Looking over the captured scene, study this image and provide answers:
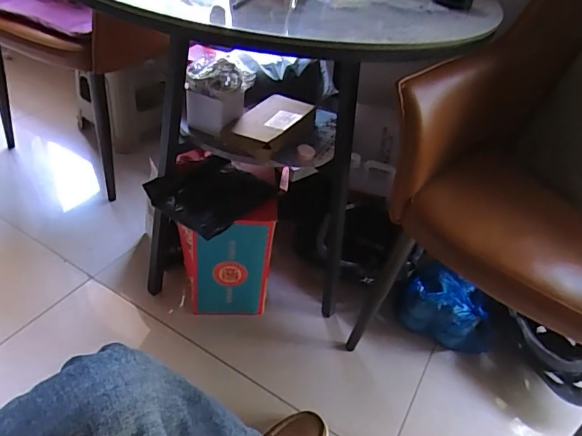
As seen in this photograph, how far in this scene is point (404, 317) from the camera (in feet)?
3.467

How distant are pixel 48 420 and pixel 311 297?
30.90 inches

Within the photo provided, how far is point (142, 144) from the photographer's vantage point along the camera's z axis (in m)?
1.486

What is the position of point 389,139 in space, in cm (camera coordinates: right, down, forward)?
(25.4, -20.2, 116.2)

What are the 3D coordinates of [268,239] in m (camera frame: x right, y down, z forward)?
(-0.044, 0.042, 0.891)

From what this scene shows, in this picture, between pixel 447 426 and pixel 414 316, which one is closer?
pixel 447 426

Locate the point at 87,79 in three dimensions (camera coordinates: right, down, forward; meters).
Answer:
(-0.624, -0.423, 1.376)

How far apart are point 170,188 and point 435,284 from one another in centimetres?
63.9

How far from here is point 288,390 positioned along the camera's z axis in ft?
2.993

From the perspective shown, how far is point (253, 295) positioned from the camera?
1.001 meters

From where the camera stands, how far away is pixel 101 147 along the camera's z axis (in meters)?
1.483

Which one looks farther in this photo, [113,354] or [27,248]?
[27,248]

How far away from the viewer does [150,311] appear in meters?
1.044

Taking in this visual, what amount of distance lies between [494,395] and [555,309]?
1.427 feet

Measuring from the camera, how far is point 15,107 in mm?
1732

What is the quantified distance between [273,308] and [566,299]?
61.6 centimetres

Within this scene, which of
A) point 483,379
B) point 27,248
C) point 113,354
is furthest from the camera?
point 27,248

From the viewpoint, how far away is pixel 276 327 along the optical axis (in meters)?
1.029

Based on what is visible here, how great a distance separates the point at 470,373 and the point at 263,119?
0.722 m

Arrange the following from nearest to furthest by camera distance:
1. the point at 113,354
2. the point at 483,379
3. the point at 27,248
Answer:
1. the point at 113,354
2. the point at 483,379
3. the point at 27,248

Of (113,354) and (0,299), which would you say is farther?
(0,299)

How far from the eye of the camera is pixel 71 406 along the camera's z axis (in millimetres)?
362

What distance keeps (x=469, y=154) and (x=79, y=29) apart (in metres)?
0.901
